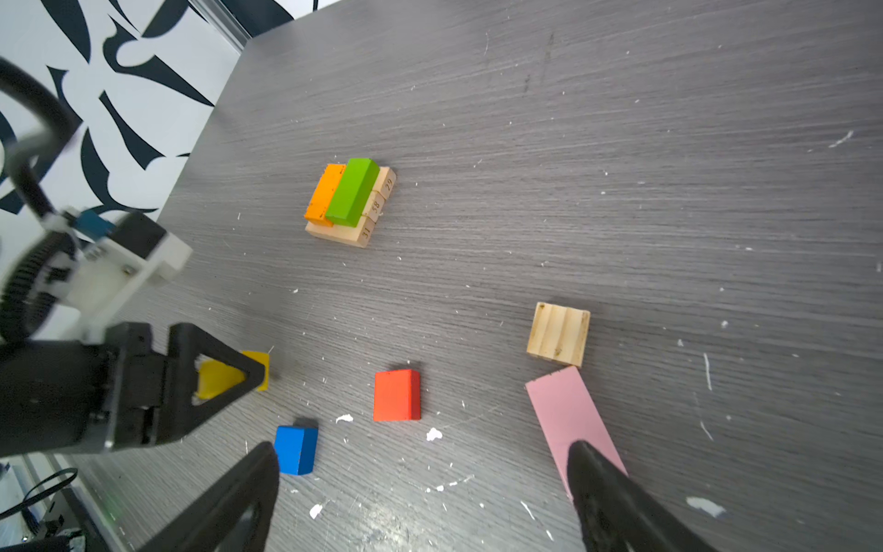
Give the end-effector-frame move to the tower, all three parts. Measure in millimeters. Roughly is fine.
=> Left by 62 mm, up by 21 mm and forward by 211 mm.
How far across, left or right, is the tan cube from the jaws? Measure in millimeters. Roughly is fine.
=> Right by 77 mm.
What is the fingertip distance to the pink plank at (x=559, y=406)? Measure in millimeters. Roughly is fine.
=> Roughly 100 mm.
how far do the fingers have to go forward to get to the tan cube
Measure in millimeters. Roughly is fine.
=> Roughly 79 mm.
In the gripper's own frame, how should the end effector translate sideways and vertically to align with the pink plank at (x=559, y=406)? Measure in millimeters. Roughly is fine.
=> Right by 73 mm and down by 43 mm.
